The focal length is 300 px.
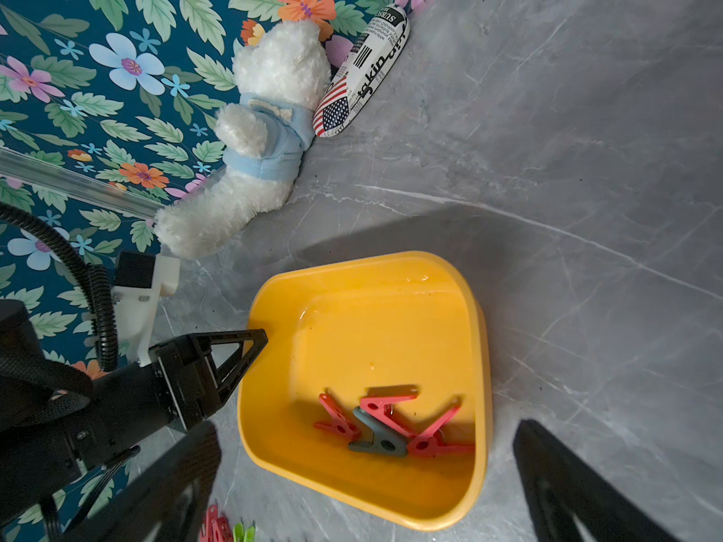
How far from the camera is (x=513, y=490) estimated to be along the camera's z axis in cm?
21.6

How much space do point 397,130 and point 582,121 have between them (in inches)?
6.78

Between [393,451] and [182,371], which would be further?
[393,451]

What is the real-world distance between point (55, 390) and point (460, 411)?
27.5 centimetres

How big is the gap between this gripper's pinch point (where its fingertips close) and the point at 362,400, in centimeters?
19.8

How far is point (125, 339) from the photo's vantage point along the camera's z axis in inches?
9.17

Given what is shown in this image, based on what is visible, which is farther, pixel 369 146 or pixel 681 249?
pixel 369 146

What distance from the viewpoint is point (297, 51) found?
336mm

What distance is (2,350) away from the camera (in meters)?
0.153

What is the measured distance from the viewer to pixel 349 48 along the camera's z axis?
0.411 m

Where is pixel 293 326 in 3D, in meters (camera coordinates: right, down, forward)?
(-0.078, 0.059, 0.353)

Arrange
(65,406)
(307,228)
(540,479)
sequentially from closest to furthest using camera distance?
(540,479), (65,406), (307,228)

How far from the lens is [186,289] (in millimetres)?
571

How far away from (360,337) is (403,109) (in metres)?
0.240

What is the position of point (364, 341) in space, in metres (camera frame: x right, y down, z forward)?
(0.004, 0.065, 0.306)

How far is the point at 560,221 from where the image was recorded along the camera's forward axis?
0.230m

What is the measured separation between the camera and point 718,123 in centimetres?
18.9

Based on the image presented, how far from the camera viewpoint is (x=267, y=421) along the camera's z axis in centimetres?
31.6

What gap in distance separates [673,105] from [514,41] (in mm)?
140

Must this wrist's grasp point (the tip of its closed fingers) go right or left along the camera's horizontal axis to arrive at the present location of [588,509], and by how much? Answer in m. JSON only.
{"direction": "right", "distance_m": 0.045}

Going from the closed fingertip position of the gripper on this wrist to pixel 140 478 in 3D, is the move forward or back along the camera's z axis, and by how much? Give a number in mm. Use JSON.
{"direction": "back", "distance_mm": 24}

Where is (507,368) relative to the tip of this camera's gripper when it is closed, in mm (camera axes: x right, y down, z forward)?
(110, 20, 136)

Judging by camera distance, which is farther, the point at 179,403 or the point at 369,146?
the point at 369,146

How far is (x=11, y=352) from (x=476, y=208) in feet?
1.046

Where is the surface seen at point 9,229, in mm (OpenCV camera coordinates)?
(-622, -68, 528)

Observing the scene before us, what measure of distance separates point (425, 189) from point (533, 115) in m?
0.105

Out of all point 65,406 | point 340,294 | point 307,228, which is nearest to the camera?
point 65,406
